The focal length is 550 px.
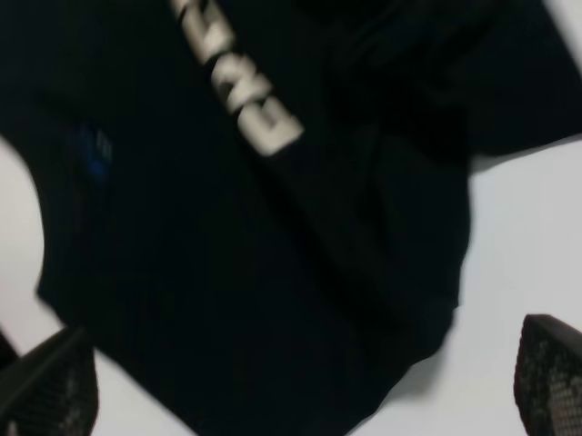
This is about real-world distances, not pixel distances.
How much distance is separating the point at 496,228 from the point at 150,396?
0.263 metres

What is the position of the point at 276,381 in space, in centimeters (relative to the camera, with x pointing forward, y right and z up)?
(34.9, -1.0, -10.3)

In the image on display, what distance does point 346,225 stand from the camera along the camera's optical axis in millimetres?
361

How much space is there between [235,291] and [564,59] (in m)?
0.305

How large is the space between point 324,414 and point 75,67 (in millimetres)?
285

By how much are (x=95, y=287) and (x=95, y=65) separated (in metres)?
0.153

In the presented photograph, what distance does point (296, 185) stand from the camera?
355mm

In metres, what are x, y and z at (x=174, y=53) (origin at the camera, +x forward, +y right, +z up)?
(0.395, -0.084, 0.118)

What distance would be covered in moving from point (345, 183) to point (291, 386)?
0.136m

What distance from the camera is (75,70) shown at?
0.384 metres

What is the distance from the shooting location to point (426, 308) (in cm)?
34.0

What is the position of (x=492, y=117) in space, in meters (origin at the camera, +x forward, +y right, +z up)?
(0.417, 0.149, 0.076)

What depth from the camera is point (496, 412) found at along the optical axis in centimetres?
37.0

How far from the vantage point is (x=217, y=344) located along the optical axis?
35.6 centimetres

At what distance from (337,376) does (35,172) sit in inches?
9.56

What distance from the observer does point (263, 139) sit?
1.177ft

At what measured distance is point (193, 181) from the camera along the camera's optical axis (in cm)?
37.7

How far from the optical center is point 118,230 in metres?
0.366
